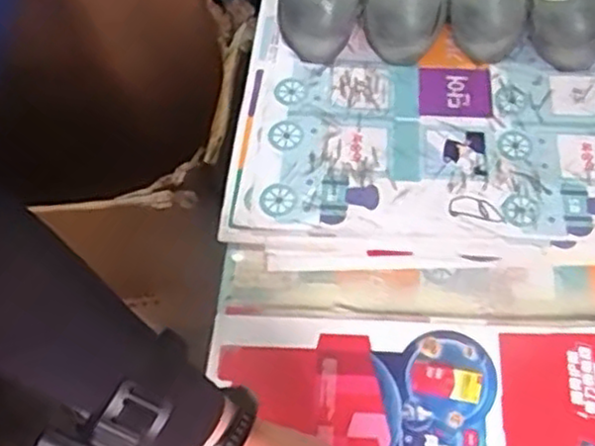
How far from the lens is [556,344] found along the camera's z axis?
0.680 m

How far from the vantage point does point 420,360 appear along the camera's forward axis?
683 millimetres

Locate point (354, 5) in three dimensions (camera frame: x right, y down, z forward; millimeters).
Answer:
(73, -281, 895)

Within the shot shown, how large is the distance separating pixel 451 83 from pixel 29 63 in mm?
1089

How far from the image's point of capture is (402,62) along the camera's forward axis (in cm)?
87.6

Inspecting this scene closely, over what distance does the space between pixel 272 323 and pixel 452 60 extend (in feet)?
1.330

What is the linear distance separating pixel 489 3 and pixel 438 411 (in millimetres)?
535

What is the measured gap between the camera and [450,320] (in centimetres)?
70.2

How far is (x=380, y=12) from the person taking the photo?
88.9cm

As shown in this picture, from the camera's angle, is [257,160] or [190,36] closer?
[257,160]

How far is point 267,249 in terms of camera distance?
0.764 metres

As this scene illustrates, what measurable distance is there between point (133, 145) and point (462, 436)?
1182 millimetres

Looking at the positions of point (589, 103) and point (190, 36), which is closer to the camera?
point (589, 103)

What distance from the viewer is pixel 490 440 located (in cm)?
64.6

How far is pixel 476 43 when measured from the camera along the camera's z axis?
0.884 meters

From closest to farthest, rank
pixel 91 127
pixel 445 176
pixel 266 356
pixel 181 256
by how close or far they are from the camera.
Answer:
pixel 266 356 → pixel 445 176 → pixel 181 256 → pixel 91 127

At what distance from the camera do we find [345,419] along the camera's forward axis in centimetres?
66.6

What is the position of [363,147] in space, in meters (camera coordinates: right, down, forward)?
(0.076, -0.087, 0.808)

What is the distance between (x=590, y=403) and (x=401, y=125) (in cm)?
36.3

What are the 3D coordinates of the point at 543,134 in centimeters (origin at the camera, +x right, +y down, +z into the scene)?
(28.7, -10.3, 80.3)

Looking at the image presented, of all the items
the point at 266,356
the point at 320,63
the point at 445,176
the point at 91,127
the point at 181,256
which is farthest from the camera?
the point at 91,127

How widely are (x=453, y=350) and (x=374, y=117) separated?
0.293 metres

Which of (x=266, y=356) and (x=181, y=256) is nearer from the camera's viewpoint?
(x=266, y=356)
